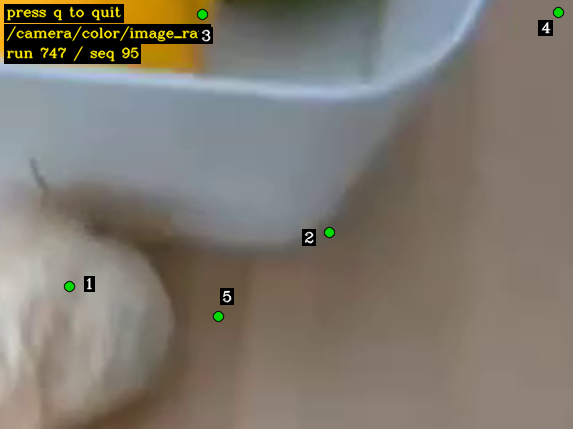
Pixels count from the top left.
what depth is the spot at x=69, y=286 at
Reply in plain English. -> From the viewpoint of this photo, the spot at x=69, y=286 is 0.157 meters away.
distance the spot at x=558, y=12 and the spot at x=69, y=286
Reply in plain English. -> The Euclidean distance from the spot at x=558, y=12 to the spot at x=69, y=286 measures 0.148 meters.
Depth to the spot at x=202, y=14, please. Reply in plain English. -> The spot at x=202, y=14 appears at a camera distance of 0.186 meters.
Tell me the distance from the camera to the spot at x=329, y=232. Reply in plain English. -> From the lens, the spot at x=329, y=232 is about 0.212 meters away.
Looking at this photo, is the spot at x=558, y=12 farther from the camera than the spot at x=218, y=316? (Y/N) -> Y
